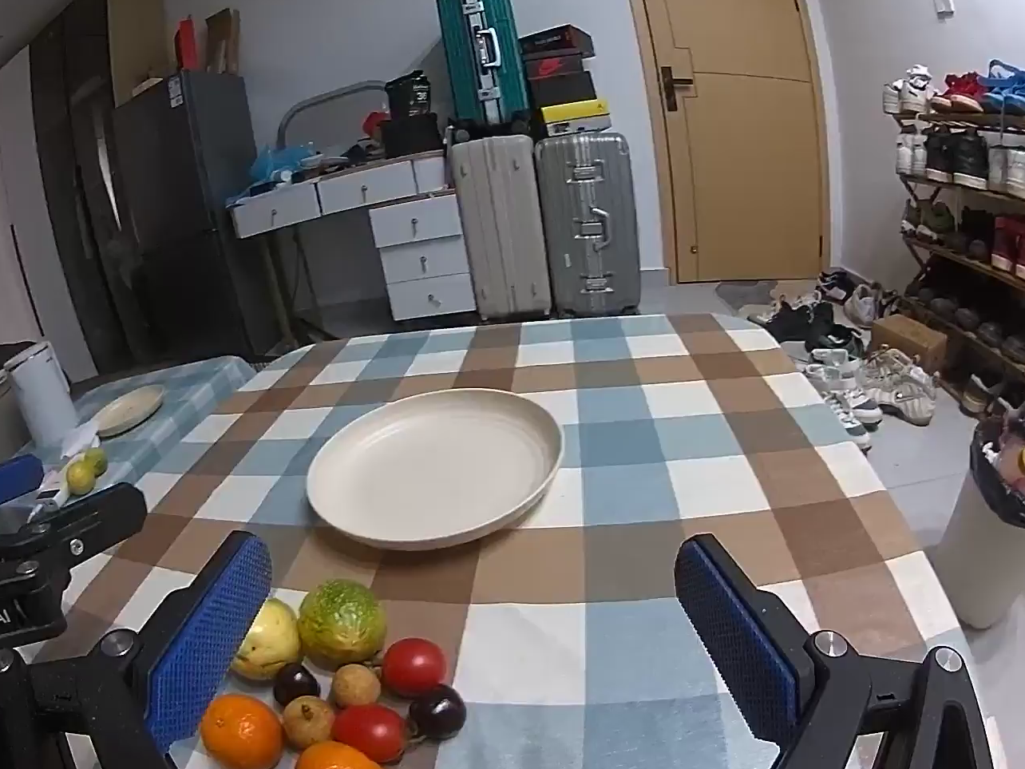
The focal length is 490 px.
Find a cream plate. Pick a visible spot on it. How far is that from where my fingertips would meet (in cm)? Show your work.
Where the fingertips would meet: at (476, 540), depth ~ 12.9 cm
Cream plate: at (434, 469), depth ~ 38.4 cm
Ahead = object depth - fingertip depth = 38.4 - 12.9 = 25.5 cm
Right of the fingertips ~ -3.1 cm
Down from the fingertips ~ 1.5 cm
Distance = sqrt(ahead**2 + right**2 + down**2) = sqrt(25.5**2 + (-3.1)**2 + 1.5**2) = 25.7 cm
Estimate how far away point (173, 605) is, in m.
0.072
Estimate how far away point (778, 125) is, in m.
1.731
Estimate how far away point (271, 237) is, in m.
2.135
